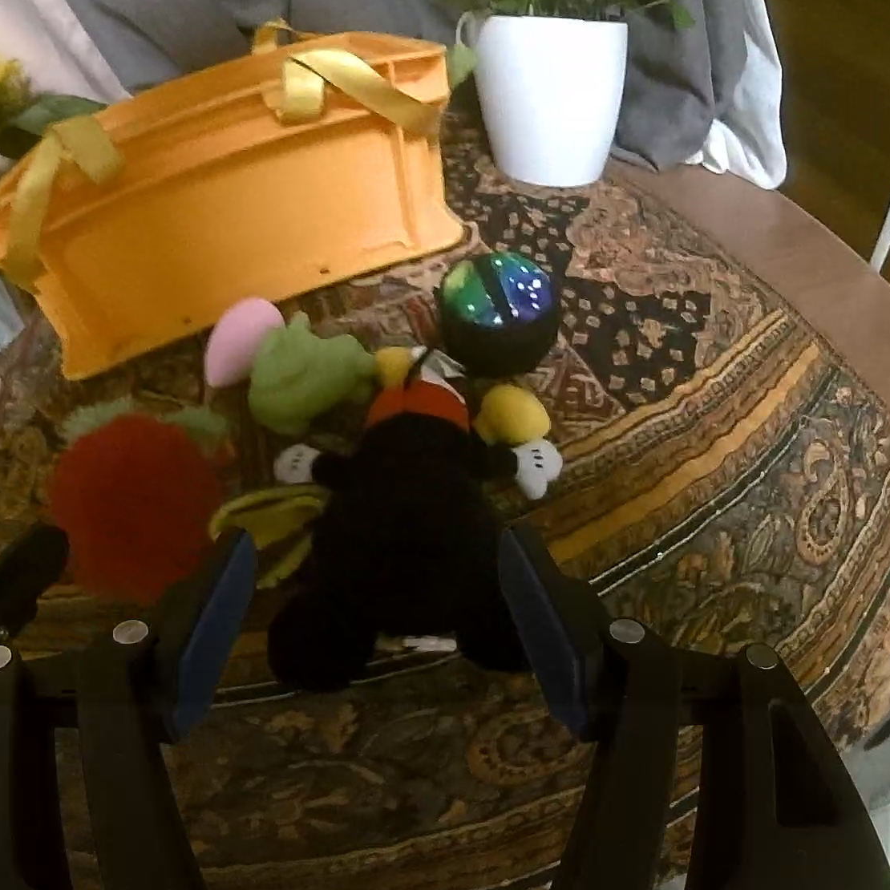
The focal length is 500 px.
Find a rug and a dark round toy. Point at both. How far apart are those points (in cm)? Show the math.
Rug: pixel (737, 494), depth ≈ 18.1 cm
Dark round toy: pixel (496, 301), depth ≈ 21.1 cm
Offset in the image plane ≈ 14.3 cm
Depth offset = 21.1 - 18.1 = 3.0 cm
Distance = sqrt(offset in the image plane^2 + depth offset^2) = sqrt(14.3^2 + 3.0^2) = 14.6 cm
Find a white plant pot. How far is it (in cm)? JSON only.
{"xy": [550, 78], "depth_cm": 30.2}
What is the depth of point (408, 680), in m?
0.16
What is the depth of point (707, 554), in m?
0.17
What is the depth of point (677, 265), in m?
0.29
